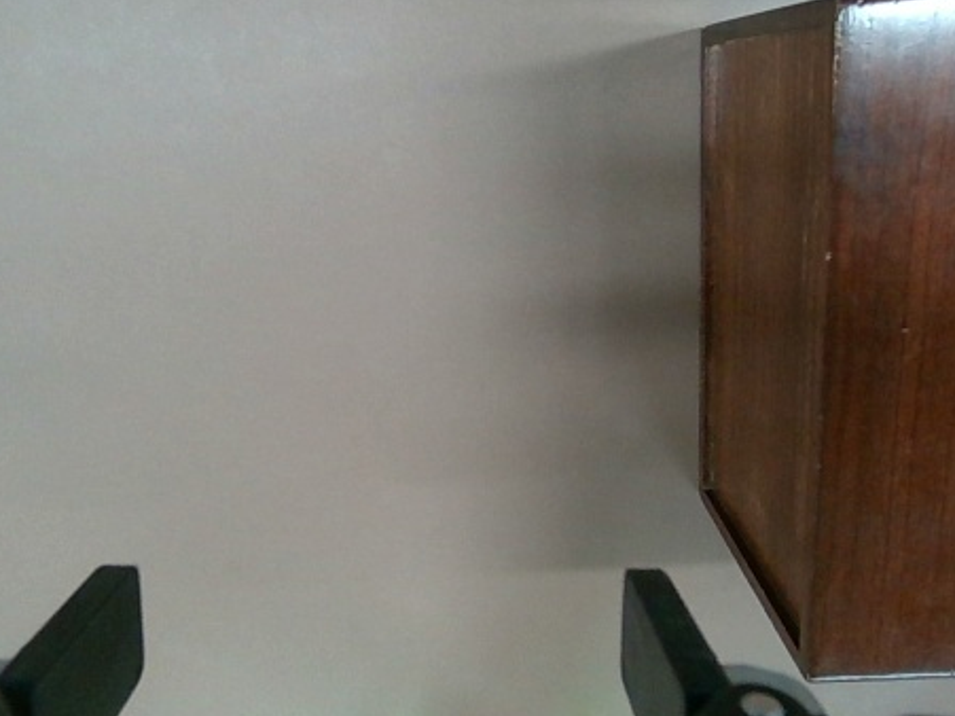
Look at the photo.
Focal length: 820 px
Query: How far across, left or right, is the box seen at (903, 325) from the jaws, in centimetres?
Result: 23.0 right
Query: Along the approach vector, what's the offset from the TCP to the box seen at (903, 325), in centimetres?
Result: 22.0
